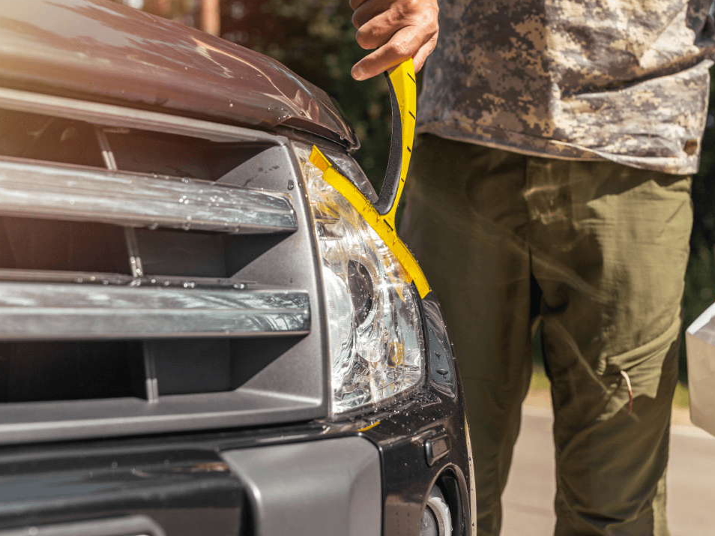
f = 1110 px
Q1. Distance of the yellow squeegee at [393, 173] from the lens in m? Digits only.
A1. 1.23

